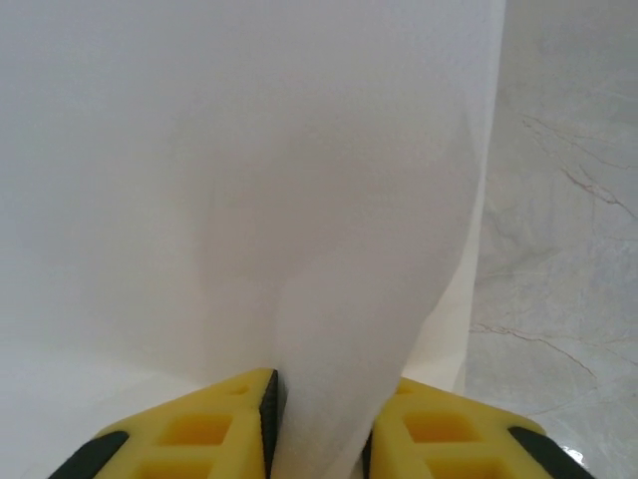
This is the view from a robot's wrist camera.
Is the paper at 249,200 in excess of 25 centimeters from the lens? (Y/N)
N
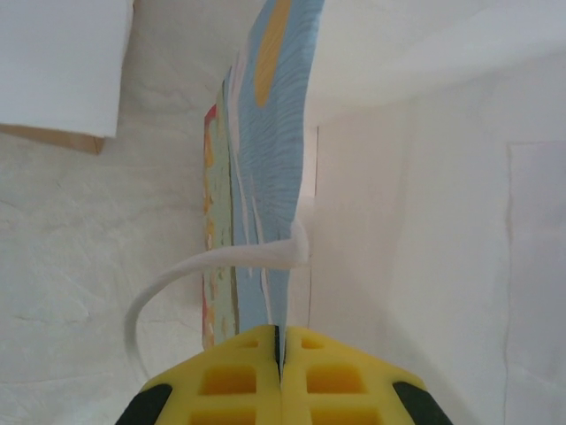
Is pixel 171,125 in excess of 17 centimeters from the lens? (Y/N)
Y
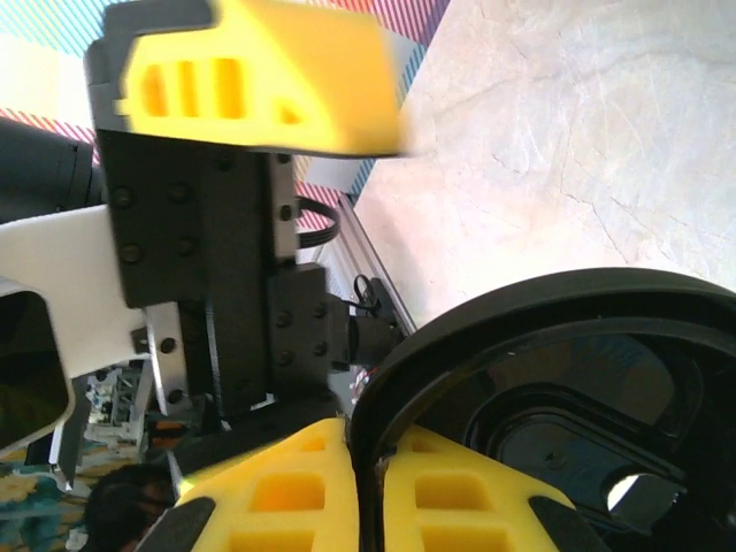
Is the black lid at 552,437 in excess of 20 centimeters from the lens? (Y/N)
N
